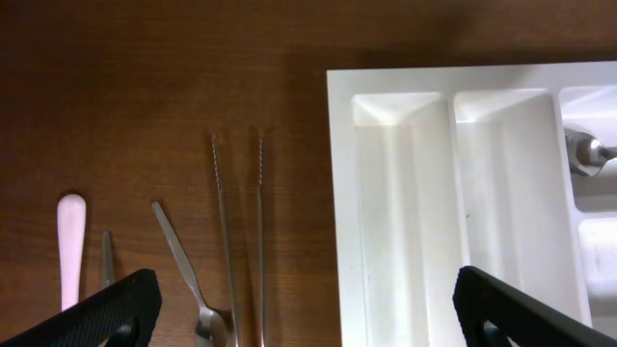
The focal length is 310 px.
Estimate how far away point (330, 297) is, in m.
0.263
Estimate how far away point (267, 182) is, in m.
0.274
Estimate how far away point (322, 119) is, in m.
0.282
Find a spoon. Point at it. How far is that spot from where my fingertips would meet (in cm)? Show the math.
Where the fingertips would meet: pixel (306, 285), depth ≈ 9.5 cm
Spoon: pixel (590, 155), depth ≈ 26.2 cm
Forward = object depth - fingertip depth = 26.2 - 9.5 = 16.7 cm
Right of the fingertips ≈ 23.9 cm
Down from the fingertips ≈ -5.0 cm
Total distance = √(forward² + right² + down²) = √(16.7² + 23.9² + (-5.0)²) = 29.6 cm
